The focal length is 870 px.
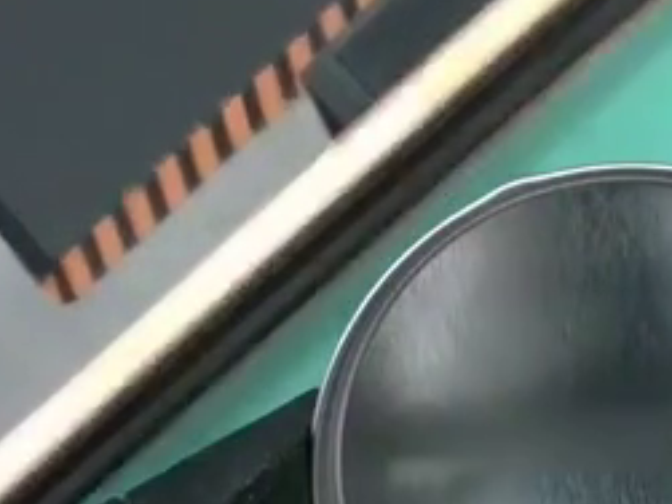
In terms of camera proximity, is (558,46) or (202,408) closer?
(558,46)

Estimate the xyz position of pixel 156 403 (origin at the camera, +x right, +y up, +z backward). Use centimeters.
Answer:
(-6.9, -6.1, -37.3)

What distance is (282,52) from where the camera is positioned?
1.28 metres

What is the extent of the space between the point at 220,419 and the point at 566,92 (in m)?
0.19

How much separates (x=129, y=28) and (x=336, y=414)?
4.404 ft

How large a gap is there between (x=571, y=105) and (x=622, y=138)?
2.4 centimetres

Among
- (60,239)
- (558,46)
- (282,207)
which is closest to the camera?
(558,46)

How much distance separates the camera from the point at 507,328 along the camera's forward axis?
0.308ft

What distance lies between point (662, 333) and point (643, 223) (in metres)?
0.01

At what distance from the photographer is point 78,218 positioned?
53.40 inches

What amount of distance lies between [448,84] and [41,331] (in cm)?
111.8

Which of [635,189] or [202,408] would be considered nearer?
[635,189]

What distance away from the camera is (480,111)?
33.9 cm

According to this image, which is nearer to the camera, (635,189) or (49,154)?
(635,189)

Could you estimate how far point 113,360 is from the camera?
0.39 metres

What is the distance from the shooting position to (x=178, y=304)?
38.1cm

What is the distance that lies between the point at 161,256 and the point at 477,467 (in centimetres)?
123.3

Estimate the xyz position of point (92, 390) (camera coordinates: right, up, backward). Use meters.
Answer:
(-0.097, -0.057, -0.387)

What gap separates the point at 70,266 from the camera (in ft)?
4.46

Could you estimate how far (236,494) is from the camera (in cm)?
7.9

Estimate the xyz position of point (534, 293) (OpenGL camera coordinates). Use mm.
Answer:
(22, -5, -93)

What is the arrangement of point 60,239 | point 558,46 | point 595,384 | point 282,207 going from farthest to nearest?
point 60,239, point 282,207, point 558,46, point 595,384

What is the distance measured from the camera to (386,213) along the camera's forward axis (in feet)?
1.15
